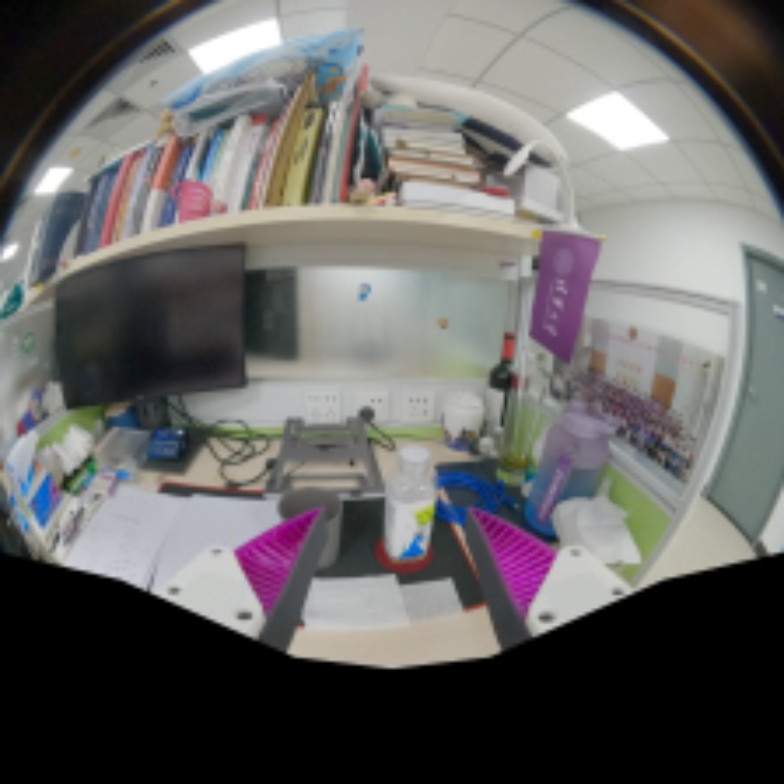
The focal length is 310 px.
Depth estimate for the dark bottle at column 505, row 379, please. Approximately 27.1 in.
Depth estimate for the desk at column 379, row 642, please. Approximately 10.5 in.
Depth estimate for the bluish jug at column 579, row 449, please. Approximately 14.9 in.
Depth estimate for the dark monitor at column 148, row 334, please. Approximately 19.3 in.
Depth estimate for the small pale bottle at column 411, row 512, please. Approximately 14.1 in.
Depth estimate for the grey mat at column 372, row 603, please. Approximately 12.6 in.
